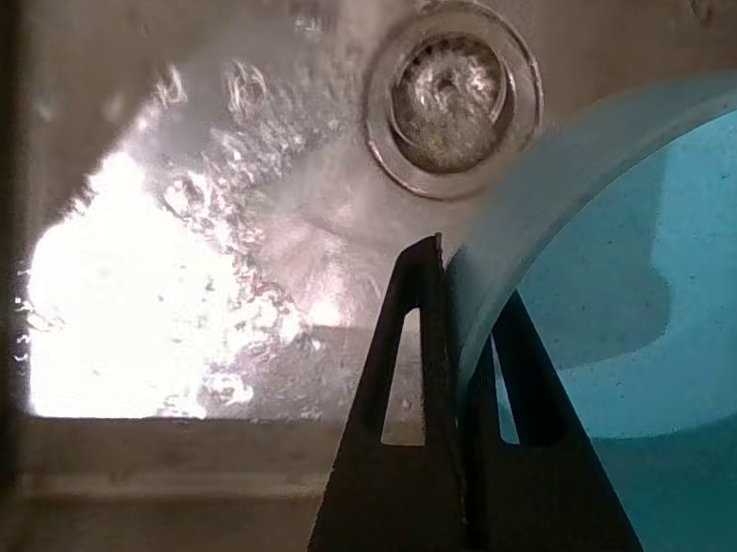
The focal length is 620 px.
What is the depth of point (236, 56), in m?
0.350
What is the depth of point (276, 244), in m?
0.395
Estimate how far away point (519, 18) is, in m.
0.394
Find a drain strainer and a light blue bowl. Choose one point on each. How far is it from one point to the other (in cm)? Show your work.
Drain strainer: at (452, 88), depth: about 39.7 cm
Light blue bowl: at (733, 234), depth: about 15.4 cm
Gap across the image: about 12.4 cm
Depth gap = 39.7 - 15.4 = 24.3 cm
Straight-line distance = sqrt(gap across the image^2 + depth gap^2) = sqrt(12.4^2 + 24.3^2) = 27.3 cm
